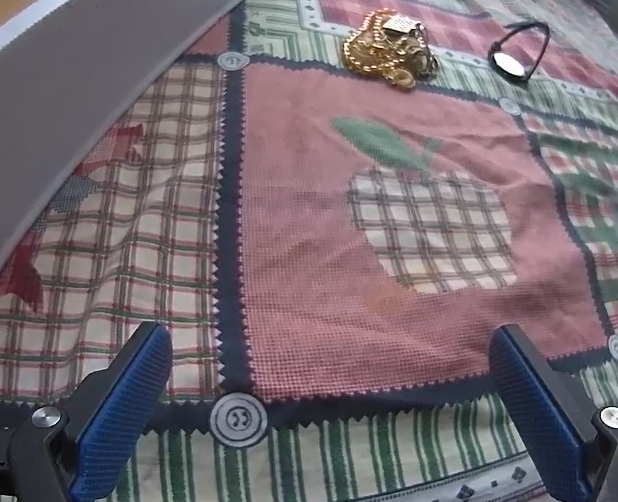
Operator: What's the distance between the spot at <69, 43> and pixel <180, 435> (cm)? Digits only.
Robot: 17.1
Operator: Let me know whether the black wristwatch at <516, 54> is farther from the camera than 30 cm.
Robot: Yes.
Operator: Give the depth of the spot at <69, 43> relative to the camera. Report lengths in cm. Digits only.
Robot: 15.0
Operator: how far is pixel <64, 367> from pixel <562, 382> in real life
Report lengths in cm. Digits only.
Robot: 17.6
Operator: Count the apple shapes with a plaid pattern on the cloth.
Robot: one
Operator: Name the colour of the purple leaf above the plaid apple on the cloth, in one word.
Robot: Green
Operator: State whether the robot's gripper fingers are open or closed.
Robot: open
